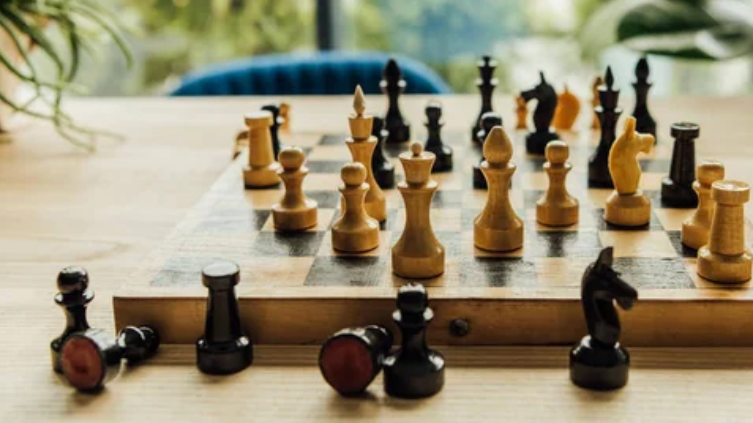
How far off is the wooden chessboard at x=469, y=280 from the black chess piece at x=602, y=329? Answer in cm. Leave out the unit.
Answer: 9.5
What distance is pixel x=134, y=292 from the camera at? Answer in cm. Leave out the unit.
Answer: 78.7
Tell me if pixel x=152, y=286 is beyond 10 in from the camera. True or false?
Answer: true
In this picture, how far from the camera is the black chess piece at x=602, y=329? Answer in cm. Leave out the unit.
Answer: 73.2
